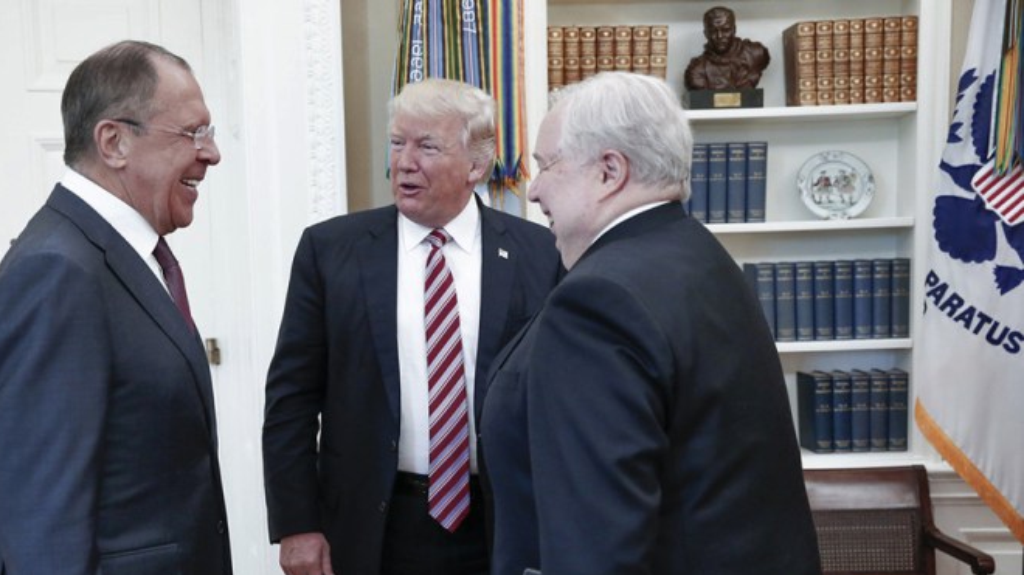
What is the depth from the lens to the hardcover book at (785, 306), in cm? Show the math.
Opposite edges: (784, 262), (785, 341)
True size across the line of sight ≈ 24.1 cm
Size in pixels = √((785 - 784)² + (341 - 262)²) = 79 px
Focal length ≈ 1180 px
Depth = focal length · true size / size in pixels = 1180 · 24.1 / 79 = 360.0 cm
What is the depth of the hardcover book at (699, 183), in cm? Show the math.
Opposite edges: (699, 143), (697, 220)
True size across the line of sight ≈ 23.0 cm
Size in pixels = √((699 - 697)² + (220 - 143)²) = 77 px
Depth = focal length · true size / size in pixels = 1180 · 23.0 / 77 = 352.5 cm
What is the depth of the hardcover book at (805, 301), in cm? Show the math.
Opposite edges: (803, 261), (805, 340)
True size across the line of sight ≈ 23.9 cm
Size in pixels = √((805 - 803)² + (340 - 261)²) = 79 px
Depth = focal length · true size / size in pixels = 1180 · 23.9 / 79 = 357.0 cm
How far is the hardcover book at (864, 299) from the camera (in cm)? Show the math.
Opposite edges: (863, 260), (863, 339)
True size across the line of sight ≈ 23.8 cm
Size in pixels = 339 - 260 = 79 px
Depth = focal length · true size / size in pixels = 1180 · 23.8 / 79 = 355.5 cm
